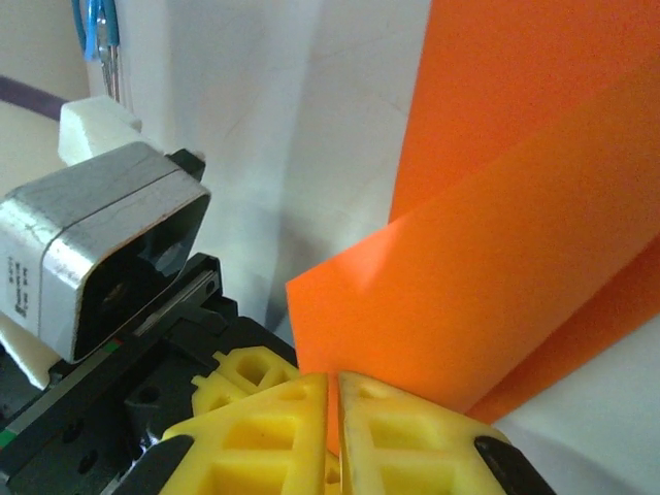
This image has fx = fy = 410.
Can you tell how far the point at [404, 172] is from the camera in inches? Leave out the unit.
4.3

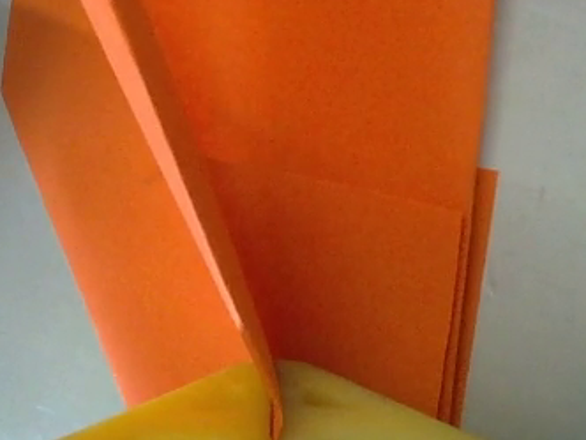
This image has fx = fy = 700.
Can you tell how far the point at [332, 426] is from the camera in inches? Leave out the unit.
3.0

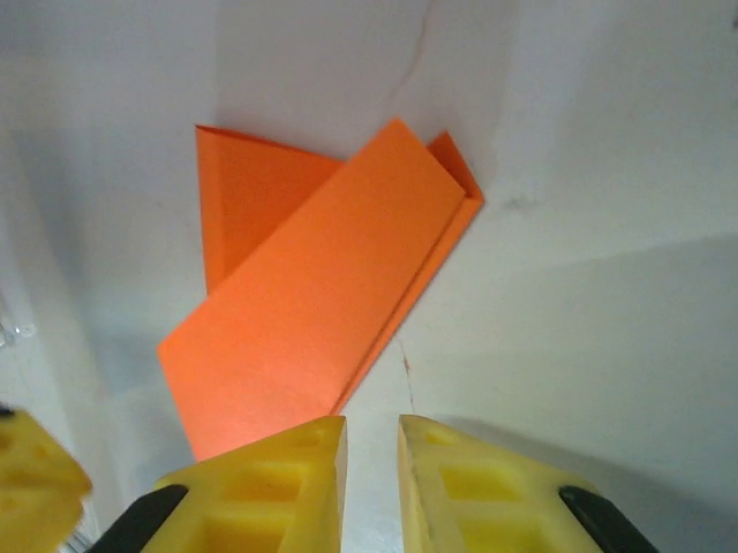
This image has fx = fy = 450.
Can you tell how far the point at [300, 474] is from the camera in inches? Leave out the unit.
2.7

